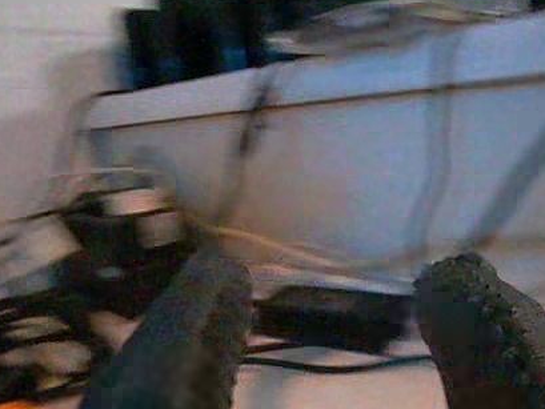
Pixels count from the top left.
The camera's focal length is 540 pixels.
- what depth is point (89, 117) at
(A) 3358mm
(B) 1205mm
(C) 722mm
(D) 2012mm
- (C) 722mm
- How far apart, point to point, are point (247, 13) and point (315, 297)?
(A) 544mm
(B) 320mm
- (B) 320mm
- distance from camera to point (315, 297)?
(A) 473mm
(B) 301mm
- (A) 473mm
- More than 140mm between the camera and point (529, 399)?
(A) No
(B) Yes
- (A) No
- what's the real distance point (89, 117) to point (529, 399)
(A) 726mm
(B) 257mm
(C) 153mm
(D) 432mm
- (A) 726mm
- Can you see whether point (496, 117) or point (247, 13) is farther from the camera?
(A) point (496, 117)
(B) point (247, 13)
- (B) point (247, 13)
